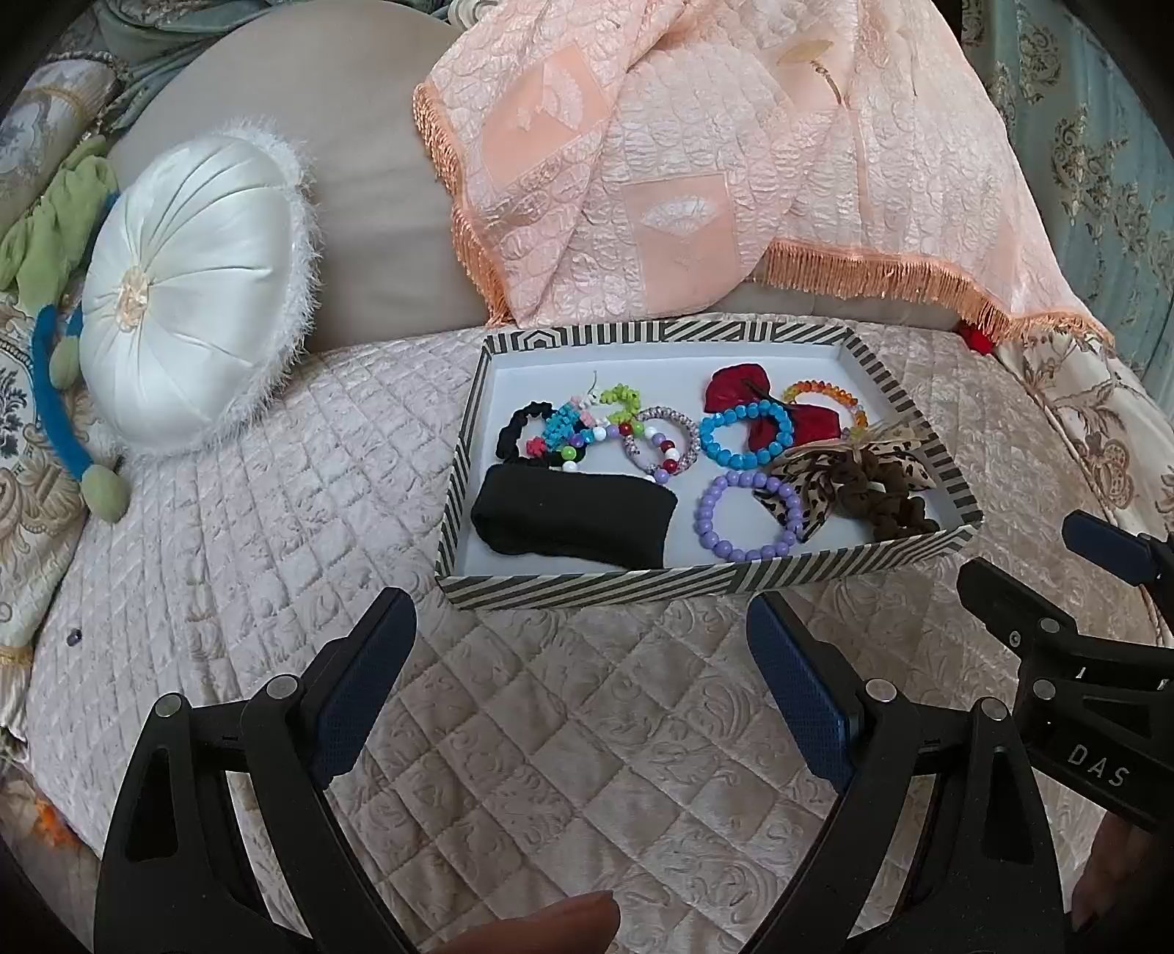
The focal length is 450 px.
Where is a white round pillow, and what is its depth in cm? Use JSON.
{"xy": [238, 230], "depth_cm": 28.3}
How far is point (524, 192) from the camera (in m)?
0.35
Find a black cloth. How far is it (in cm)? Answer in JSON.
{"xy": [605, 518], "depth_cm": 23.7}
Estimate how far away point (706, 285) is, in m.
0.40
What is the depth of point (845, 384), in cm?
34.8
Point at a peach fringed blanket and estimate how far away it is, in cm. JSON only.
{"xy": [629, 157], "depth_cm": 34.7}
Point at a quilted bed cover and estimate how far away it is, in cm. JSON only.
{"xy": [544, 756], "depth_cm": 17.8}
